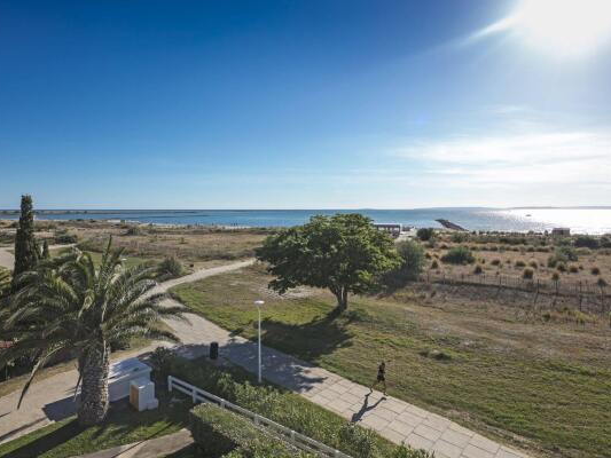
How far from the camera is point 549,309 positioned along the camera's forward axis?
76.4 ft

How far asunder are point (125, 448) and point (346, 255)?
14.0 metres

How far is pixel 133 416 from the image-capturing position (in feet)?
40.8

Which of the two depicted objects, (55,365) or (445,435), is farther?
(55,365)

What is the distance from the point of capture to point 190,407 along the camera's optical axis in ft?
42.6

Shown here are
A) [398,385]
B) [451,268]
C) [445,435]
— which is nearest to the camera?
[445,435]

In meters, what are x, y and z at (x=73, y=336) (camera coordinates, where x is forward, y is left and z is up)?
(11.37, 7.14, -3.31)

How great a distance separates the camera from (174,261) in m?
36.1

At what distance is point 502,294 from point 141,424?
24116mm

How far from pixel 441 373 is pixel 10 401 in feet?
54.0

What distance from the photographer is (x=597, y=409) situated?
1239 centimetres

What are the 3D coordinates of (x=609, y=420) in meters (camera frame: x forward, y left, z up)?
(11.76, -9.59, -6.08)

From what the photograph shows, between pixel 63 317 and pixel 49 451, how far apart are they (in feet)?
12.5

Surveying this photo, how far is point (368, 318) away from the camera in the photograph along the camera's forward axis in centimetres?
2223

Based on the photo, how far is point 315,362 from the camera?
16.6 metres

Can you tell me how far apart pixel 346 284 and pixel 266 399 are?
1069 centimetres

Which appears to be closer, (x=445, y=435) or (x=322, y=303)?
(x=445, y=435)

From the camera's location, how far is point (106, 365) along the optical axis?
1224 cm

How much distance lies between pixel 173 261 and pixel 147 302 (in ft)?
78.4

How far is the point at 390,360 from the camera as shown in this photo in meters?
16.7

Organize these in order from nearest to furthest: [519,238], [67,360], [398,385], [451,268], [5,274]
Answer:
[398,385] → [67,360] → [5,274] → [451,268] → [519,238]

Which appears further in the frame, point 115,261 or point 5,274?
point 5,274

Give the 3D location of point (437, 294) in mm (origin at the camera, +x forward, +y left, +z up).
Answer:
(27610, -9790, -4926)
